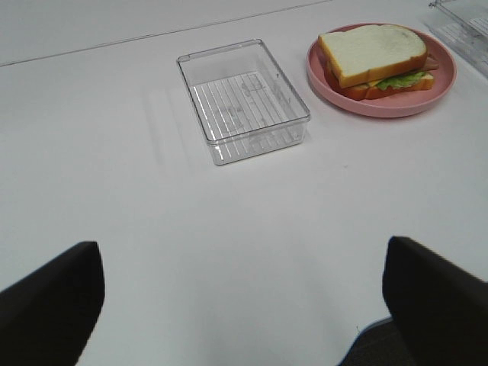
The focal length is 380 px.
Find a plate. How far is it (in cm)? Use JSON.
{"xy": [407, 103], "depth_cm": 52.5}
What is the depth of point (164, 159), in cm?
48.4
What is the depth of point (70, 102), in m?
0.565
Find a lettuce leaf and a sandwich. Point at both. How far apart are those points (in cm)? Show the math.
Lettuce leaf: at (397, 81), depth ≈ 52.6 cm
Sandwich: at (375, 61), depth ≈ 51.0 cm
Offset in the image plane ≈ 4.4 cm
Depth offset = 52.6 - 51.0 = 1.6 cm
Distance = sqrt(offset in the image plane^2 + depth offset^2) = sqrt(4.4^2 + 1.6^2) = 4.7 cm
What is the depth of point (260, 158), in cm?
47.9
